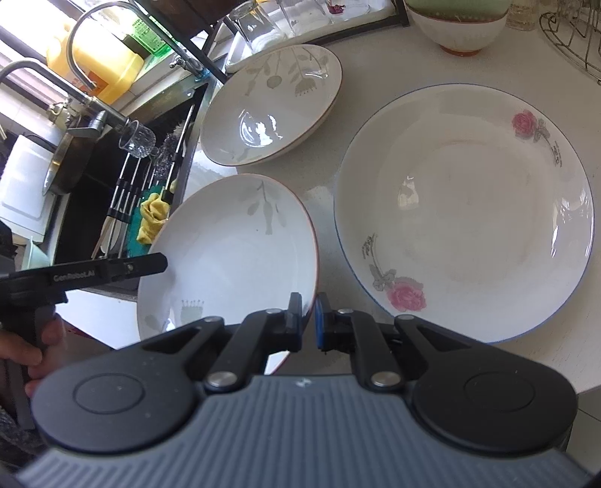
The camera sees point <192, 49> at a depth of 12.5 inches.
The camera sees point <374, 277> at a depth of 7.1 inches.
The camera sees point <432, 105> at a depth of 7.9 inches.
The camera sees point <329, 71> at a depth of 10.7 inches.
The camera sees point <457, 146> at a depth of 8.0 inches.
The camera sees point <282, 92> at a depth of 12.6 inches.
